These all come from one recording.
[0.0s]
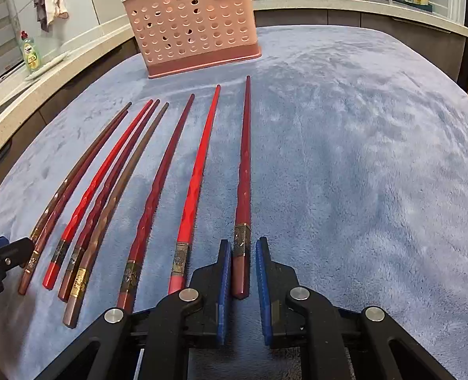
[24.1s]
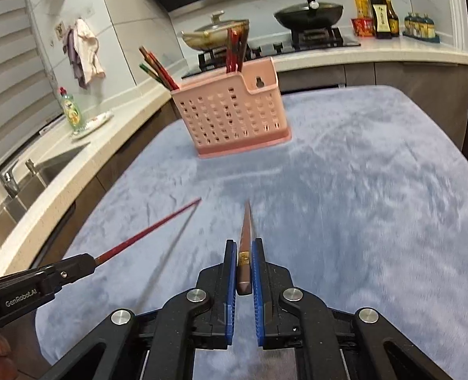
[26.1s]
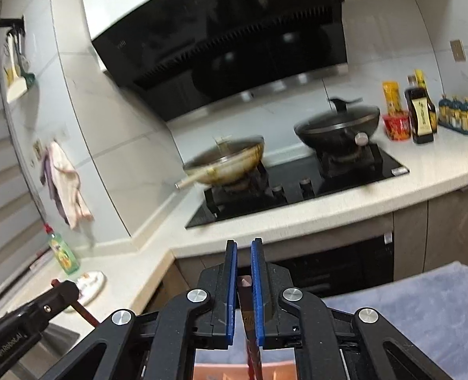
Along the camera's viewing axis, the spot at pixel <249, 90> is 39.6 in out.
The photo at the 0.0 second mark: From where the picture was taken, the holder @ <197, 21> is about 11.0 in away.
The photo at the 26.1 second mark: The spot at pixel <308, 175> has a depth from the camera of 33.9 in.
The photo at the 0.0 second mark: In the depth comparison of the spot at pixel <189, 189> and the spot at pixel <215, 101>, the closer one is the spot at pixel <189, 189>.
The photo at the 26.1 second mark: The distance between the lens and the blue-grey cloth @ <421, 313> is 11.1 in.
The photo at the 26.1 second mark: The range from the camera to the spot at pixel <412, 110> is 27.4 in.
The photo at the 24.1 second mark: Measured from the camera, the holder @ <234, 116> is 16.1 in away.
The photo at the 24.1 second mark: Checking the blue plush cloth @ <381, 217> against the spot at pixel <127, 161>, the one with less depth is the blue plush cloth @ <381, 217>.
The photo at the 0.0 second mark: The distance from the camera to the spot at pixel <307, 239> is 4.8 in.
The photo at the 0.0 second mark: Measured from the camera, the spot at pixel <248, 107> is 8.6 in away.
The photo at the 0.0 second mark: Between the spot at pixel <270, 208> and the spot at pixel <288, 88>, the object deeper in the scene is the spot at pixel <288, 88>.
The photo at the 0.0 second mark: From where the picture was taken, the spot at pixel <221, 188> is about 6.2 in away.
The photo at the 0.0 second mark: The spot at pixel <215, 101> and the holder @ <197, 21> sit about 6.1 in from each other.
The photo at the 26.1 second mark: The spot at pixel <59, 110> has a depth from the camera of 25.5 in.
